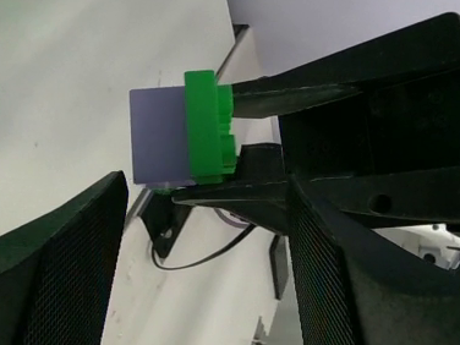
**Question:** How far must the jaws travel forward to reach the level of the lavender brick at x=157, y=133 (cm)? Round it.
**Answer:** 1

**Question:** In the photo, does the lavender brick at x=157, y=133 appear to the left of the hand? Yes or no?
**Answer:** Yes.

